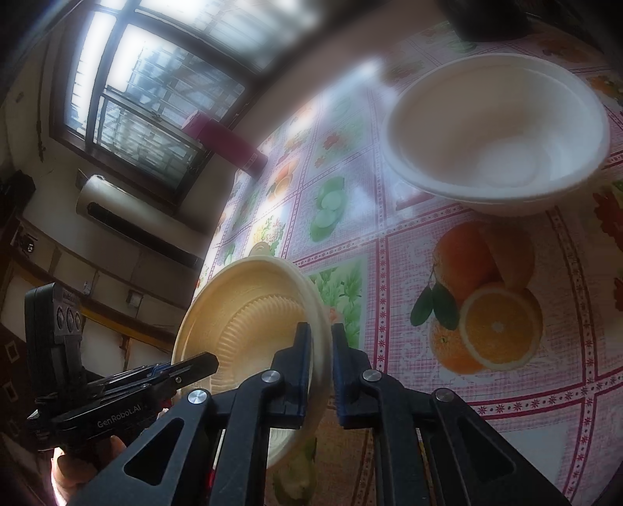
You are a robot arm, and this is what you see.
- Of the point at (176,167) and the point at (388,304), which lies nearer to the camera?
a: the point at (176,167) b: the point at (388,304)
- b
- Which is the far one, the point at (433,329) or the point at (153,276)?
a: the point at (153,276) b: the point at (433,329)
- a
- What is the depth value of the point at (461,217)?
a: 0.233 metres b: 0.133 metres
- b
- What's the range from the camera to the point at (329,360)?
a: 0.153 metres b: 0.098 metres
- b
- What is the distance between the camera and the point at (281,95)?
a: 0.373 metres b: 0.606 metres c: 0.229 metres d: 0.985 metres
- d
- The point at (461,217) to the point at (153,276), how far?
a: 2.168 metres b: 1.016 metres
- a
